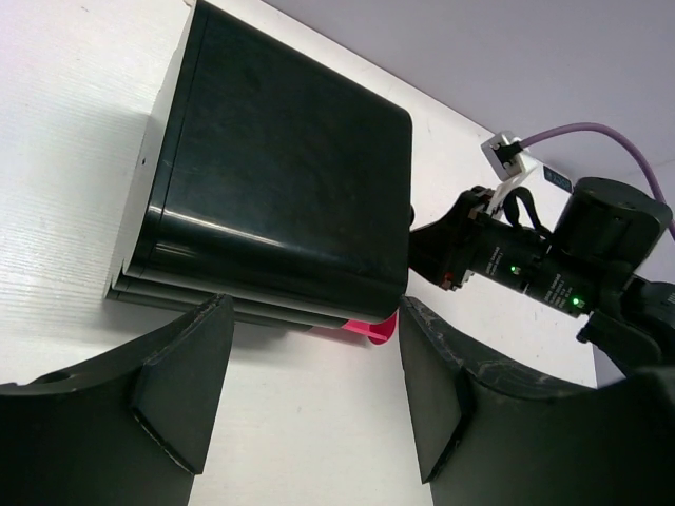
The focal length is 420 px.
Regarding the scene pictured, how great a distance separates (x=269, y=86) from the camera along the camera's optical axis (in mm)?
279

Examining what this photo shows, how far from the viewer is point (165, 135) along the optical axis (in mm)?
234

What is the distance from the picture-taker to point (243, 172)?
25.5 cm

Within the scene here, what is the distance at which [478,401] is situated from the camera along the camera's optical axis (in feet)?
0.223

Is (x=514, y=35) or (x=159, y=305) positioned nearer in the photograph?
(x=159, y=305)

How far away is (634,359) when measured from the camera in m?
0.317

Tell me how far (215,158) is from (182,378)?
6.88 inches

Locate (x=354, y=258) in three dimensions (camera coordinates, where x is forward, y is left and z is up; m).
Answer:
(0.288, -0.018, -0.001)

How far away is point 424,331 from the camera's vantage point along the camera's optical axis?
0.107 m

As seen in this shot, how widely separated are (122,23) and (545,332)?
76.1cm

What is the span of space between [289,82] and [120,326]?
0.827 feet

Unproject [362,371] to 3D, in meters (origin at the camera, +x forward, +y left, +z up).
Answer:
(0.494, -0.039, -0.137)

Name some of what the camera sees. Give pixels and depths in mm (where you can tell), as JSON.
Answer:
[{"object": "pink drawer", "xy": [371, 329]}, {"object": "cabinet", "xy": [274, 180], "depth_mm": 266}]

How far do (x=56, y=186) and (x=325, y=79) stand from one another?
0.251m

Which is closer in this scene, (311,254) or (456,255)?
(311,254)

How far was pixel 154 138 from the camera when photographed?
27.9cm

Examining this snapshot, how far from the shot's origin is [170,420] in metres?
0.093
